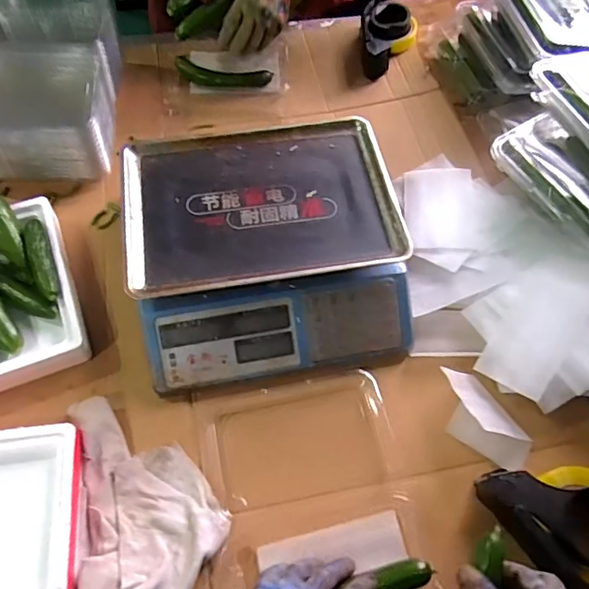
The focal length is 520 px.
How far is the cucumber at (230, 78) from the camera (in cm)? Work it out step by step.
Edges: (175, 65), (270, 82)
True size: about 16.8 cm
Size in pixels = sqrt((270 - 175)^2 + (82 - 65)^2) = 97 px
Distance = focal length * true size / size in pixels = 520 * 16.8 / 97 = 90.1 cm
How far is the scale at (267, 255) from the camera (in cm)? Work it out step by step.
Edges: (124, 252), (413, 252)
True size: about 37.0 cm
Size in pixels = 413 - 124 = 289 px
Distance = focal length * true size / size in pixels = 520 * 37.0 / 289 = 66.6 cm
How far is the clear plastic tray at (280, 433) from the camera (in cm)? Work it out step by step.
Edges: (200, 459), (390, 424)
True size: about 22.4 cm
Size in pixels = sqrt((390 - 200)^2 + (459 - 424)^2) = 193 px
Distance = focal length * true size / size in pixels = 520 * 22.4 / 193 = 60.4 cm
